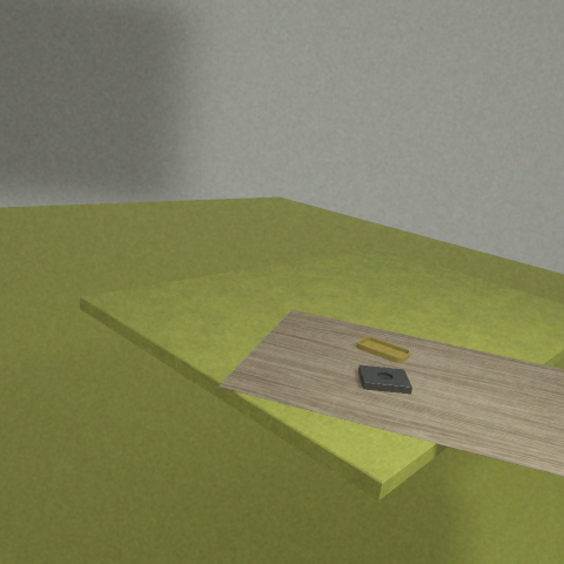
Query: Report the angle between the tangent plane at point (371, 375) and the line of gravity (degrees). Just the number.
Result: 89
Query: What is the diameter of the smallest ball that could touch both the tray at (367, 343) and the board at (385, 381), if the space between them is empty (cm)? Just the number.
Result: 5.2
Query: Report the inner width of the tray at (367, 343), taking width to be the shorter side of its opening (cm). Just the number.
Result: 4.9
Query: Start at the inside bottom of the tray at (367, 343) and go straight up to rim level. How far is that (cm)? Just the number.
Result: 0.8
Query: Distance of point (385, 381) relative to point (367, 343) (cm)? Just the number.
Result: 17.9
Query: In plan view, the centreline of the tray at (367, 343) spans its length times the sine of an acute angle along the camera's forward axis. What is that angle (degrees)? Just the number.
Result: 35
